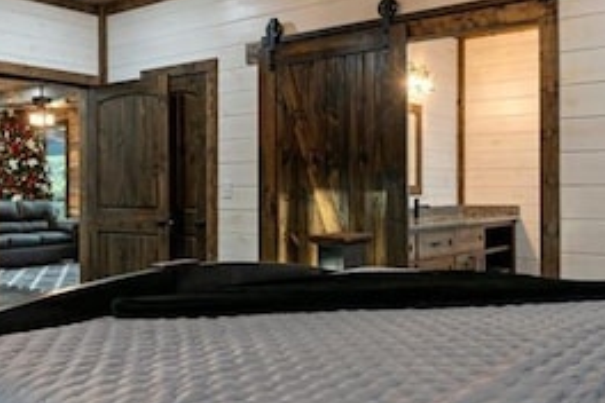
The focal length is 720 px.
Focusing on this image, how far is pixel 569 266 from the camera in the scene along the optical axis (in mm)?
3725

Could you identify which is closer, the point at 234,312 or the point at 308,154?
the point at 234,312

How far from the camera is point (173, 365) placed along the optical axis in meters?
1.30

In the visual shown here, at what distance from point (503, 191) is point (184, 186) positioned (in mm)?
2705

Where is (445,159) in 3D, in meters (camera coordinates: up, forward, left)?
(0.36, 6.25, -1.18)

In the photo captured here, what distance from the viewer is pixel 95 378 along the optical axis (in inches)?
47.1

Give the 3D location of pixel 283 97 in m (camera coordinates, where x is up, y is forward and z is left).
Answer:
(0.68, 4.68, 0.14)

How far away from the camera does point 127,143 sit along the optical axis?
5329 mm

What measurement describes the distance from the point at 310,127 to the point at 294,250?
802mm

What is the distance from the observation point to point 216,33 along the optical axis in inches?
197

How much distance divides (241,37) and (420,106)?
5.75 feet

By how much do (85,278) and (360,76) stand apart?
2815 mm

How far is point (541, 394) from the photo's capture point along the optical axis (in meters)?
1.12

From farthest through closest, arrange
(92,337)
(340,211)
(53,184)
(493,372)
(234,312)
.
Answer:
(53,184)
(340,211)
(234,312)
(92,337)
(493,372)

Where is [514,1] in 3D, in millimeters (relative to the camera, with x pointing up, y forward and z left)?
(1035, 3857, -1071)

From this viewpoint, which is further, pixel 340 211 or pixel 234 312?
pixel 340 211

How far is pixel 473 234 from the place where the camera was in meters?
5.41

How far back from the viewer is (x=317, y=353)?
4.70 ft

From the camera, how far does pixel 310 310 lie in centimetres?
194

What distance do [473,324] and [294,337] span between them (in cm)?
44

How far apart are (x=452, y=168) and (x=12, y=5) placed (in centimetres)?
379

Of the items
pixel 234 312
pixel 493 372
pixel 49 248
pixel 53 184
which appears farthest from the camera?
pixel 53 184

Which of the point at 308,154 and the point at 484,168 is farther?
the point at 484,168
